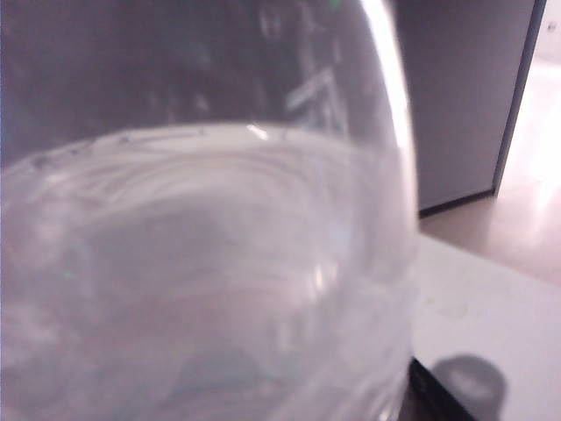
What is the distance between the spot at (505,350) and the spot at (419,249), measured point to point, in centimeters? ~11.4 cm
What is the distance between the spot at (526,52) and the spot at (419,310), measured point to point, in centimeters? ~195.1 cm
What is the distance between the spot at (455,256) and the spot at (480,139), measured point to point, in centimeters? ~177.2 cm
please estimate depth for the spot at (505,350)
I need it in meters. ~0.241 m
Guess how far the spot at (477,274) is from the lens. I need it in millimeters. ~309 mm
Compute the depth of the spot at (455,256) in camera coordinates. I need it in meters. ~0.331 m
